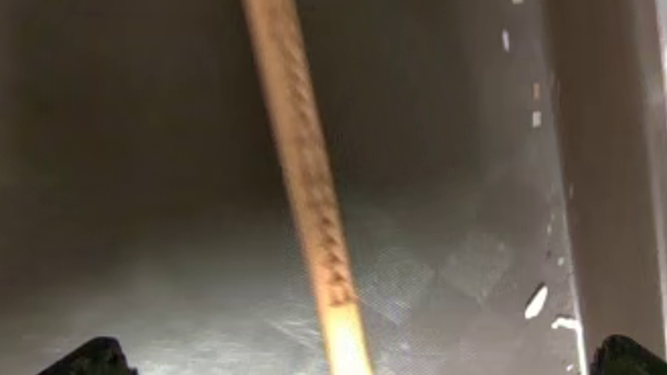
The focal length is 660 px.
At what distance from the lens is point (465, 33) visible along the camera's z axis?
121 mm

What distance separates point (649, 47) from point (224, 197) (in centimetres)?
8.9

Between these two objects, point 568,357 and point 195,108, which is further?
point 568,357

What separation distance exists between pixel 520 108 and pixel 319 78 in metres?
0.040

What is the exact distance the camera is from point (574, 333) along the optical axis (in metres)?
0.135

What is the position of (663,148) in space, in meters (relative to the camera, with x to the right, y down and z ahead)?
(0.068, -0.008, 0.133)

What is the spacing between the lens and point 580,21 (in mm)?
125

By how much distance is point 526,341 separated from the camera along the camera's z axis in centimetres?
13.3

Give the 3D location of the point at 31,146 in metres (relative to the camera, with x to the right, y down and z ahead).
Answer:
(-0.050, -0.007, 0.110)

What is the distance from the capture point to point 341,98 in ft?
0.389

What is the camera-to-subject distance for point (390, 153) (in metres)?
0.122

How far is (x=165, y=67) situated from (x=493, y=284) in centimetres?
7.4

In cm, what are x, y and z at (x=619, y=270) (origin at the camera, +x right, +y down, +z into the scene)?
(5.9, 1.7, 13.5)

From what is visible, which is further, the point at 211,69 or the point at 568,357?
the point at 568,357

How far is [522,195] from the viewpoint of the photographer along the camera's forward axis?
5.06 inches

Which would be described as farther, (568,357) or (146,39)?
(568,357)

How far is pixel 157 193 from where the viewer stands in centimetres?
11.5

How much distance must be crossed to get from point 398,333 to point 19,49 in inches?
3.29

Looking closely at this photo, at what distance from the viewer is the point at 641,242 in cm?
13.6
